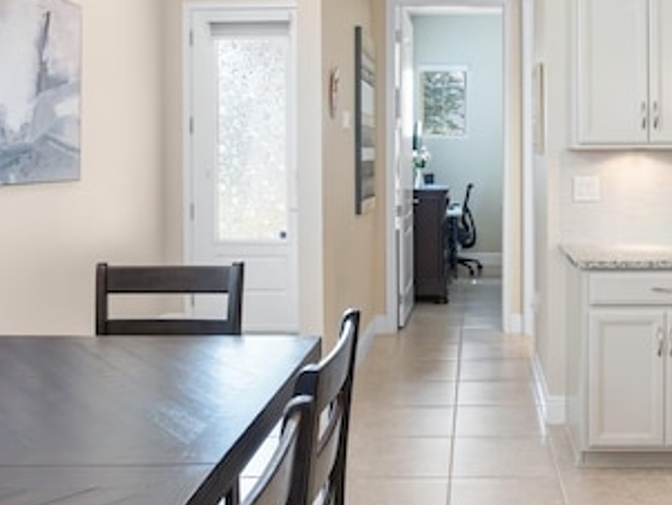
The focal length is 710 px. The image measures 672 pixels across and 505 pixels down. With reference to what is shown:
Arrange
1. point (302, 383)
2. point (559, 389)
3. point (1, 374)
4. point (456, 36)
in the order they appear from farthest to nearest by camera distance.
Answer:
1. point (456, 36)
2. point (559, 389)
3. point (1, 374)
4. point (302, 383)

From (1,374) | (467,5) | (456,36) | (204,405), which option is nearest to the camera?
(204,405)

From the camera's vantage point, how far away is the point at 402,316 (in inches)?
213

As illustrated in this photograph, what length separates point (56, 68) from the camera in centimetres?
404

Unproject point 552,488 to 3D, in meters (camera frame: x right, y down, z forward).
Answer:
(0.85, 0.92, 2.78)

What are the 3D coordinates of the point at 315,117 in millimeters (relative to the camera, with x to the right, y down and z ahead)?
(-86, -652, 3416)

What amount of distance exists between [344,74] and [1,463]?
305cm

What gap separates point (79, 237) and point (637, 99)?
10.4 ft

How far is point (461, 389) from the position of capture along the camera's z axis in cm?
395

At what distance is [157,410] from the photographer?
1.52 m

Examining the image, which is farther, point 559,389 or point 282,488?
point 559,389

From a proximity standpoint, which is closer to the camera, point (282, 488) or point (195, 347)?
point (282, 488)

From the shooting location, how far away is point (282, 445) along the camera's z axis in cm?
91

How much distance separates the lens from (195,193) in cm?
536

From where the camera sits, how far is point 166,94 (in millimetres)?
5279

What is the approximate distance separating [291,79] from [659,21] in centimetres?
295

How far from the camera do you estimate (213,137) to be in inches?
210

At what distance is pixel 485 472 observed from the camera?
2.95 m

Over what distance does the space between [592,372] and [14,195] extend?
288cm

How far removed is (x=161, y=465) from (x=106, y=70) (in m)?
3.79

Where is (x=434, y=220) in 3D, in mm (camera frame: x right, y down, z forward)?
(873, -286, 6159)

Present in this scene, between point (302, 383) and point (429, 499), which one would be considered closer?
point (302, 383)

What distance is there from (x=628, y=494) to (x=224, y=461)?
6.57 ft
